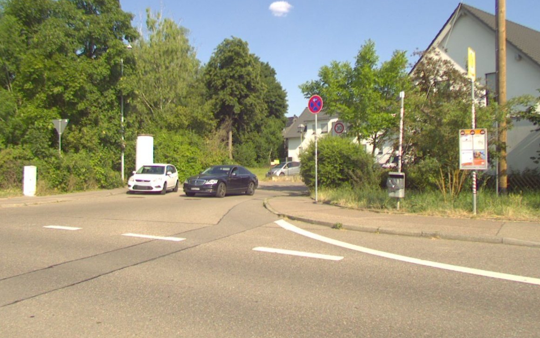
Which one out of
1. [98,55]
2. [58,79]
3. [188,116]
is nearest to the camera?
[58,79]

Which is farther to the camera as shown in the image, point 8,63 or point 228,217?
point 8,63

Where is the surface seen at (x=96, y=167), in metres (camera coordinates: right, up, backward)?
(-8.97, 0.06, -23.70)

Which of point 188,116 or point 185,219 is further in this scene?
point 188,116

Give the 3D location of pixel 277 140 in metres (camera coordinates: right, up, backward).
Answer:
(1.09, 4.45, -73.96)

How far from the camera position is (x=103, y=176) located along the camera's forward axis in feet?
78.4

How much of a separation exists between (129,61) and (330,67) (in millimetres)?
13574

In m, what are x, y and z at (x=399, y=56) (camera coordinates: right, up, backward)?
(6.07, 5.15, -22.06)

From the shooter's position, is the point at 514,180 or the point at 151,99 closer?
the point at 514,180

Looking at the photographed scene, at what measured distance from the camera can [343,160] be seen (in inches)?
756

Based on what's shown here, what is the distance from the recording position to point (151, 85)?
124ft

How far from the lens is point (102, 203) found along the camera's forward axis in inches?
696

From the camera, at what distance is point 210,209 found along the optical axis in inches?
576

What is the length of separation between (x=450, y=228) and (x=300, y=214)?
3851mm

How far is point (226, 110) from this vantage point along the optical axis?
7023 centimetres

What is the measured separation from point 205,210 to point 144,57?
84.9 feet

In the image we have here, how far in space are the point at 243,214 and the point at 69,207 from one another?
21.9 feet

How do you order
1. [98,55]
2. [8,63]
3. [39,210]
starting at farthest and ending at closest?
[98,55] → [8,63] → [39,210]

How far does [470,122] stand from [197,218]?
667cm

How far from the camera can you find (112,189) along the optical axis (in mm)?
25077

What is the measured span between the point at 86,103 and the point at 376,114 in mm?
16666

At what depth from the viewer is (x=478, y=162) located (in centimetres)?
998

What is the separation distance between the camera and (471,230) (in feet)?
27.5
